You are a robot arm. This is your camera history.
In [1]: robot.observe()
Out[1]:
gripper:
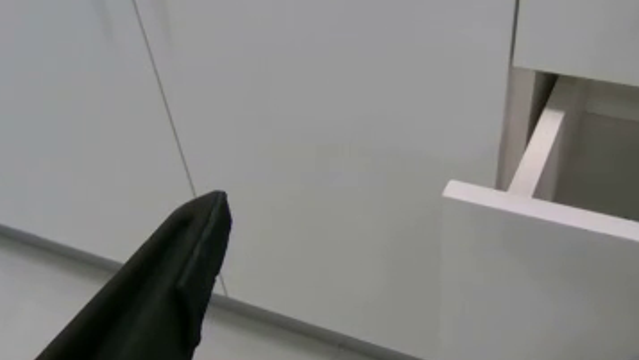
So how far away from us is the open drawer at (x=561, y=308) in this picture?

0.345 metres

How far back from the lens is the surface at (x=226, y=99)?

0.635 metres

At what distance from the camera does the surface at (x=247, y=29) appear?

0.577 metres

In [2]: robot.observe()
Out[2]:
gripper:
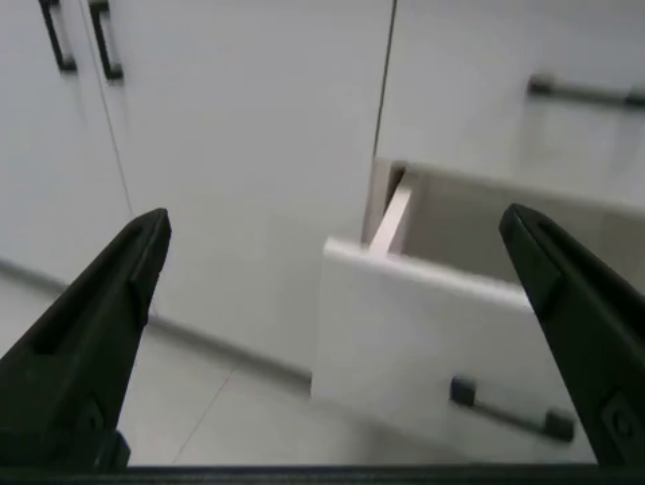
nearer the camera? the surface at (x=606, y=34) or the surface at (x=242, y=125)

the surface at (x=606, y=34)

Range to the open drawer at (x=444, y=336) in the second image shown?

0.368 metres

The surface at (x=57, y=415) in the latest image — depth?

0.067 metres

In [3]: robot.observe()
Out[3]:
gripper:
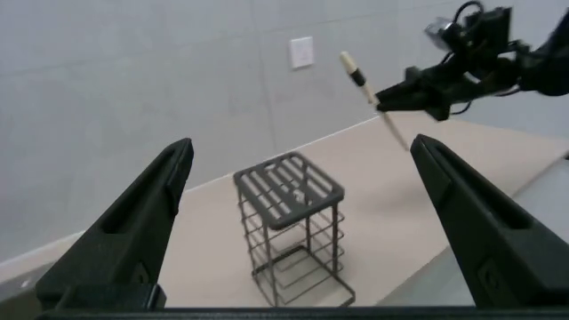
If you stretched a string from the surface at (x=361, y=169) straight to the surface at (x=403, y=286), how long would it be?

0.423 metres

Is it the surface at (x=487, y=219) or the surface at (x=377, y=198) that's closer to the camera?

the surface at (x=487, y=219)

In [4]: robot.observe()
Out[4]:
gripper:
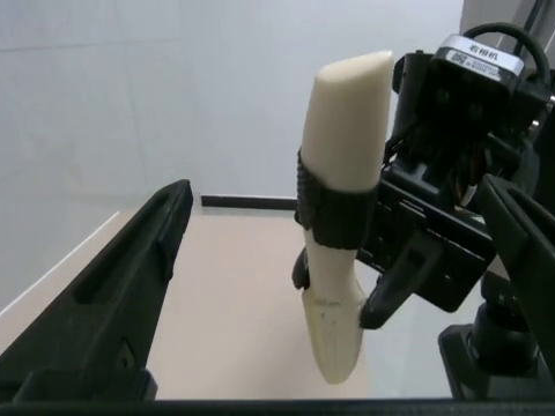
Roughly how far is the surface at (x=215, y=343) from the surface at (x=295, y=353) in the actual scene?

0.126 metres

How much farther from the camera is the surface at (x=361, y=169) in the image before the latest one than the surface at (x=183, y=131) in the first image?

0.184 metres

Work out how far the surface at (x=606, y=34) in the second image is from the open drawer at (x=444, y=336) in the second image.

0.286 metres

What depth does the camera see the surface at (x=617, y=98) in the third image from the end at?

0.387 metres

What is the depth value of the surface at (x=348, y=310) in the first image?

0.727 metres

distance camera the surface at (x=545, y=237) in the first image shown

0.321 metres

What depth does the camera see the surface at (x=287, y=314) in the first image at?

0.782 metres

